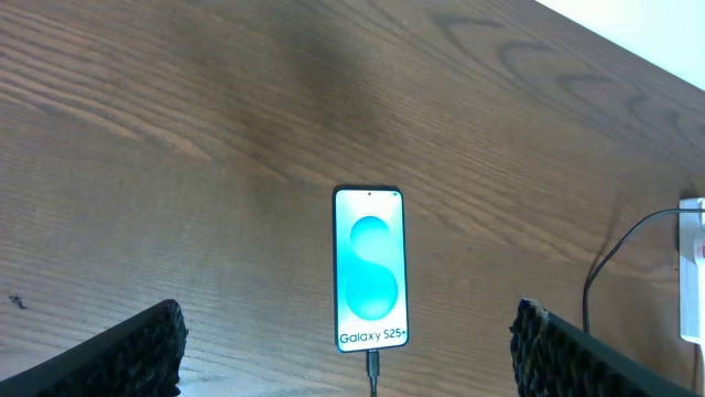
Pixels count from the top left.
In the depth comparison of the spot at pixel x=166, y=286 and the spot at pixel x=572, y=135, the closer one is the spot at pixel x=166, y=286.
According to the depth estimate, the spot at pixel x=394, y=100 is 16 in from the camera.
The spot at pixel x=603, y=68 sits 21 in from the camera.
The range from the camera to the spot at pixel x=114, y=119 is 12 in.
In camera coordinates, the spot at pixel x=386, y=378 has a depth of 14 in.
